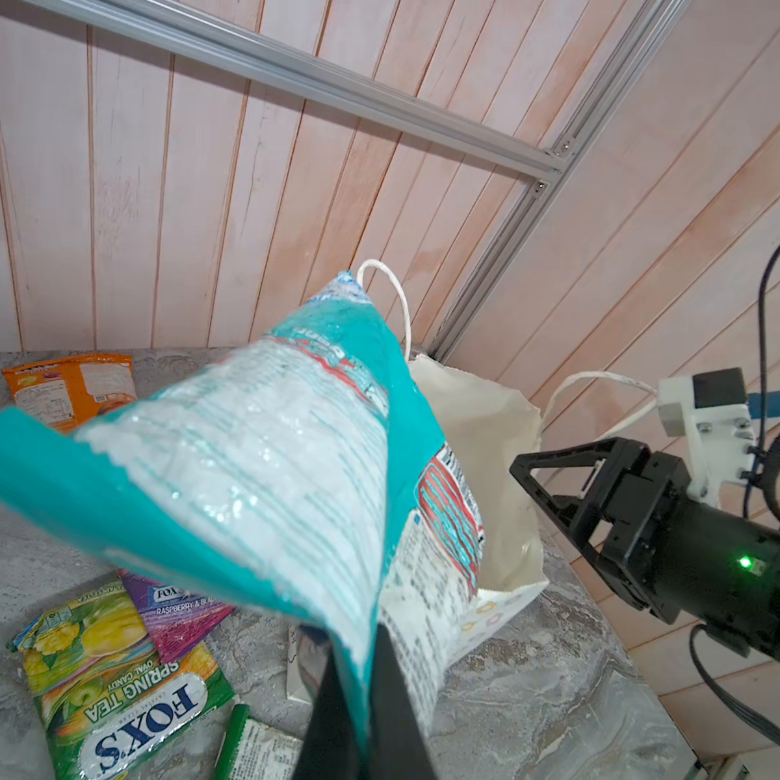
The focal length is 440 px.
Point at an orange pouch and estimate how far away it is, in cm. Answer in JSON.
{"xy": [66, 391], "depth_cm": 48.3}
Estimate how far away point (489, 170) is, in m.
0.66
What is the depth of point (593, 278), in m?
0.67
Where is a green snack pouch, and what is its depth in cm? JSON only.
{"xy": [114, 700], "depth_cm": 34.8}
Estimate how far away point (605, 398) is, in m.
0.67
